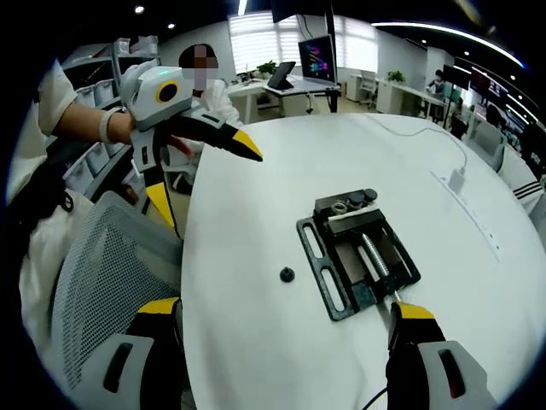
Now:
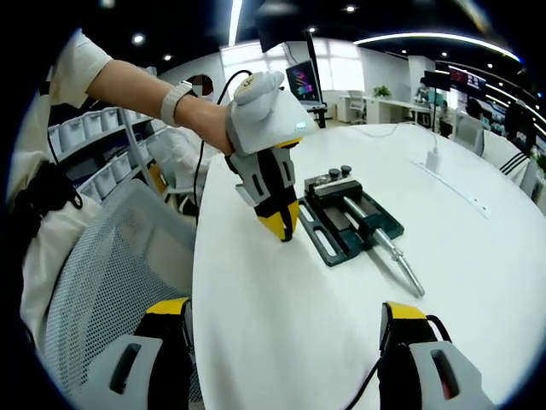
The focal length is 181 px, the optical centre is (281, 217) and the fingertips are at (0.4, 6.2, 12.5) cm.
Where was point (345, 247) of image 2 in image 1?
[355, 303]
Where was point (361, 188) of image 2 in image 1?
[383, 220]
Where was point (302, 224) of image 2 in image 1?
[308, 260]
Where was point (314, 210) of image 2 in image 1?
[323, 241]
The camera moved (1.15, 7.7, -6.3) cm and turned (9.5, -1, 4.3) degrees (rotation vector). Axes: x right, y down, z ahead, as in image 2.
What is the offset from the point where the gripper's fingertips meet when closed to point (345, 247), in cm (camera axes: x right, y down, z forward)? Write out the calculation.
Same point in image 1: (355, 303)
Lens distortion: too large to triangulate
Depth ≈ 21.6 cm
Right of the camera ≈ 8.0 cm
Down from the camera ≈ 3.8 cm
From the fingertips = (right, down, depth) - fingertips = (8.0, 3.8, 21.6) - (0.4, 6.2, 12.5) = (7.6, -2.4, 9.1) cm
Would closing now pinch that exact spot? no
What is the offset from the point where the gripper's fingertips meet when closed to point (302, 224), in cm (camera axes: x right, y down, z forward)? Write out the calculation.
Same point in image 1: (308, 260)
Lens distortion: small
Corrected for the turn = (308, 260) rotated by (-9.5, 1, -4.3) degrees = (317, 291)
Parallax in y = 291 - 224 = 67 px
Pixels from centre = 291 - 217 = 74 px
Depth = (focal length × move down - pixels from centre × move ahead) / parallax = (181 × 7.7 - 74 × (-6.3)) / 67 = (1393.7 - (-466.2)) / 67 = 1859.9 / 67 = 27.8 cm
Right of the camera = (x - centre x) × depth / focal length = (302 - 281) × 27.8 / 181 = 3.2 cm
Down from the camera = (y - centre y) × depth / focal length = (224 - 217) × 27.8 / 181 = 1.1 cm
From the fingertips = (right, down, depth) - fingertips = (3.2, 1.1, 27.8) - (0.4, 6.2, 12.5) = (2.8, -5.1, 15.3) cm
Would closing now pinch that exact spot? no
